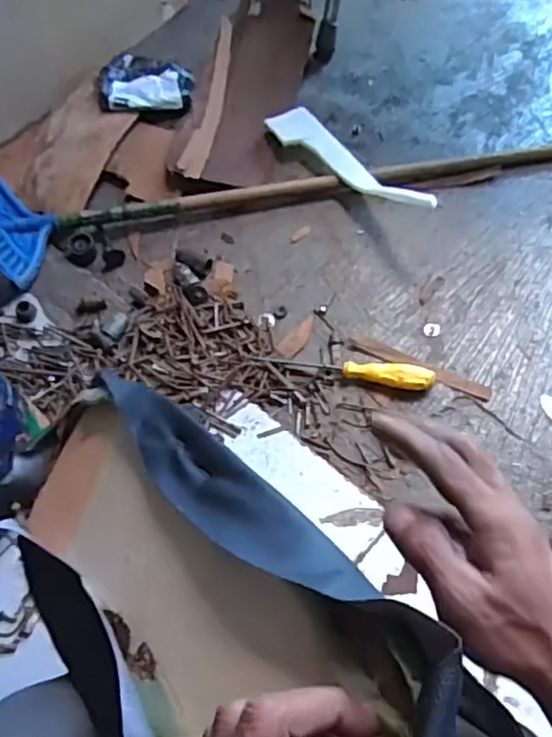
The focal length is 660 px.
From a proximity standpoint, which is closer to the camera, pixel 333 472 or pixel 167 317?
pixel 333 472

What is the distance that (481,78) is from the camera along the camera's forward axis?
1015 mm

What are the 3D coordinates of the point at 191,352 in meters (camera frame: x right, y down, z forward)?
(-0.100, -0.015, 0.819)

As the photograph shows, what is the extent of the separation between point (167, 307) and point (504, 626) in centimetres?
64.6

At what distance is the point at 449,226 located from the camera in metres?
0.89

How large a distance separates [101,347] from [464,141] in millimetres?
569

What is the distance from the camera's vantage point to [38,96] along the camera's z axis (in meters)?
1.03

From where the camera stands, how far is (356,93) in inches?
40.12

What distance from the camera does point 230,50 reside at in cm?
105.0

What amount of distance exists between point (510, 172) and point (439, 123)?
0.13 meters

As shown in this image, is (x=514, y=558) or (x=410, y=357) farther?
(x=410, y=357)

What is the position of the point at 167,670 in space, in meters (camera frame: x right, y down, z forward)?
(-0.056, 0.156, 0.328)

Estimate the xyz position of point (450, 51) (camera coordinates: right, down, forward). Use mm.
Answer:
(260, -456, 1042)

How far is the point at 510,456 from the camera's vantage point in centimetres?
73.9

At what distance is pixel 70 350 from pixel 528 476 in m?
0.56

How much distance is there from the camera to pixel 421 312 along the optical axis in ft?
2.75

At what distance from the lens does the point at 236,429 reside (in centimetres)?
76.9

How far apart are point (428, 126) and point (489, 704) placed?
2.764 ft

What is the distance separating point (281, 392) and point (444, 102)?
51.2 cm

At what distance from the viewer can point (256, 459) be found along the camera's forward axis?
0.75 meters

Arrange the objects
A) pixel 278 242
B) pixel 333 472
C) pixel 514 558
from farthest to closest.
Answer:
1. pixel 278 242
2. pixel 333 472
3. pixel 514 558

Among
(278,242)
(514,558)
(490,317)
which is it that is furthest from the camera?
(278,242)

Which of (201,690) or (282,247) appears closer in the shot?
(201,690)
